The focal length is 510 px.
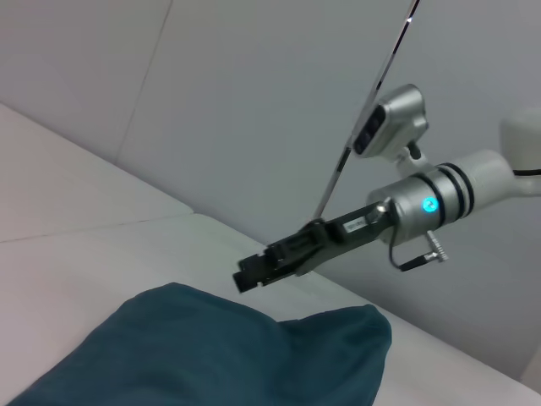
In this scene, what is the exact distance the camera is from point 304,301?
2.232ft

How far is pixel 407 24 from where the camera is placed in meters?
0.777

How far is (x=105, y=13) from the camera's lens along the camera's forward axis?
929mm

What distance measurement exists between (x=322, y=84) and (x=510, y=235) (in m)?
0.361

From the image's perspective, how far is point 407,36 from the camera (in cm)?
77.7

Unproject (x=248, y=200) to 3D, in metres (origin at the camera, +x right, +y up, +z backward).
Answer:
(-0.029, 0.011, -0.871)

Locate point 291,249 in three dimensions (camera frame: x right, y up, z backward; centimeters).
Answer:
(2.3, -3.7, -44.2)

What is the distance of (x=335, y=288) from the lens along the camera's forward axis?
0.785 metres

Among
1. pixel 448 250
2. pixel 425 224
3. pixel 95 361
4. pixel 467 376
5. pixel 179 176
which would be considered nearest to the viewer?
pixel 95 361

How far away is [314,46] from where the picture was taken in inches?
32.28

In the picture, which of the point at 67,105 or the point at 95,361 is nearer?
the point at 95,361

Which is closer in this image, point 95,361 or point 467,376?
point 95,361

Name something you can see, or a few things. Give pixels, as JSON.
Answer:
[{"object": "shirt", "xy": [211, 354]}]

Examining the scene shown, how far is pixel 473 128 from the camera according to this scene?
0.759 m

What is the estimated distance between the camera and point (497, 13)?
73.8 centimetres

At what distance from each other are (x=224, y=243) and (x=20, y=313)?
397 millimetres

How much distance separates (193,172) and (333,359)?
0.504 metres

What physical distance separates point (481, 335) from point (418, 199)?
399 mm
